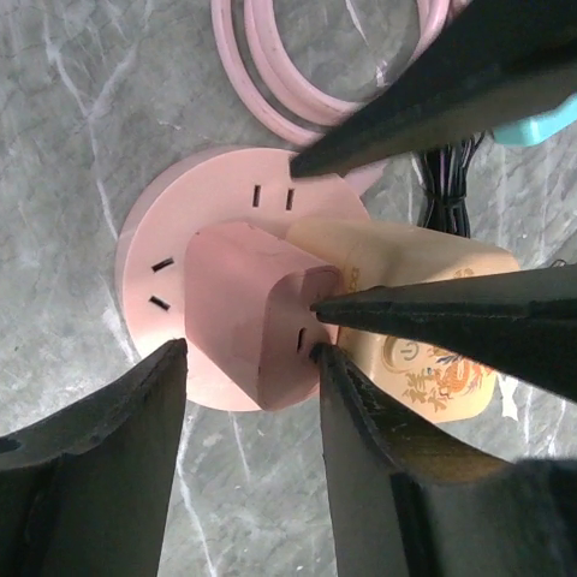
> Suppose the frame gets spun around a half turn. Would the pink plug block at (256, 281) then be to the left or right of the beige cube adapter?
Right
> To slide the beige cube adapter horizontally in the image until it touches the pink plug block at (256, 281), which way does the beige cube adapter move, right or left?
Left
